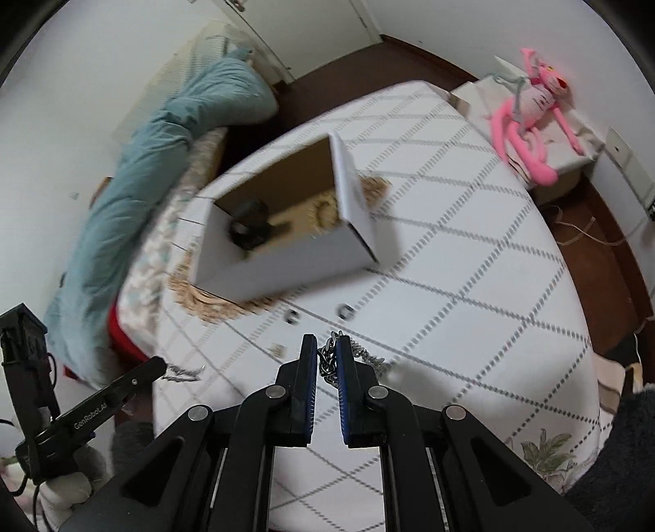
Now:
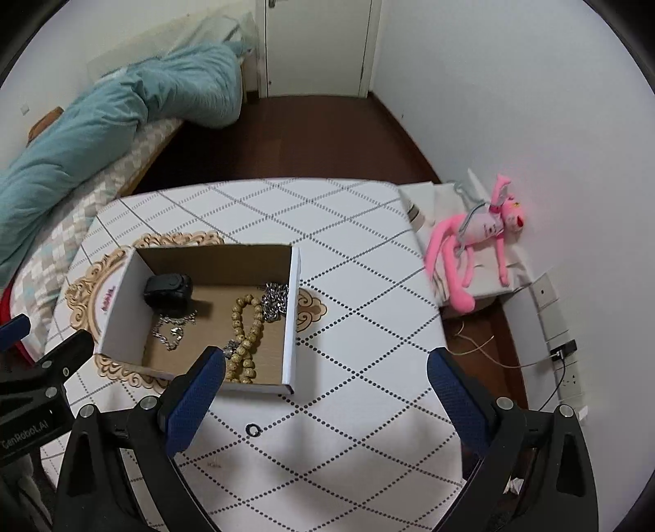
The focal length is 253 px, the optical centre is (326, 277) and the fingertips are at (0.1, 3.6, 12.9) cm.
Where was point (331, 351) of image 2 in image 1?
[405, 214]
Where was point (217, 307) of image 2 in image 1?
[296, 220]
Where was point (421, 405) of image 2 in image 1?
[516, 241]
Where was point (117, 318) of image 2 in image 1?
[207, 253]
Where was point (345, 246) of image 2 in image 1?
[391, 134]
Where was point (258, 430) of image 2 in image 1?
[350, 310]
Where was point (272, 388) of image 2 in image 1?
[347, 252]
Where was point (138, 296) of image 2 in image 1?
[225, 237]
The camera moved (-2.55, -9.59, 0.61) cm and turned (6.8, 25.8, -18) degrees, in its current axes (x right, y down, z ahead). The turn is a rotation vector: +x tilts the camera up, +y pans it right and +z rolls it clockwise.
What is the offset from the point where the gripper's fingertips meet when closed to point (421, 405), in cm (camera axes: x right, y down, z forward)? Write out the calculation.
In image 1: (516, 241)
Lens distortion: too large to triangulate
Depth ~ 21.7 cm
Right of the camera ~ 9.6 cm
Down from the camera ~ 12.8 cm
Offset = (right, down, depth) - fingertips = (9.6, 12.8, 21.7) - (0.1, 3.6, 12.9) = (9.5, 9.2, 8.8) cm
If I closed now, would that point be between the fingertips? no
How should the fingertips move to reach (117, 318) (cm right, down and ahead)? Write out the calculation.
In image 1: (207, 253)
Lens distortion: too large to triangulate
Depth ~ 18.0 cm
Right of the camera ~ -20.2 cm
Down from the camera ~ 4.0 cm
Offset = (right, down, depth) - fingertips = (-20.2, 4.0, 18.0) - (0.1, 3.6, 12.9) = (-20.3, 0.4, 5.1) cm
If I closed now, would that point be between the fingertips? no
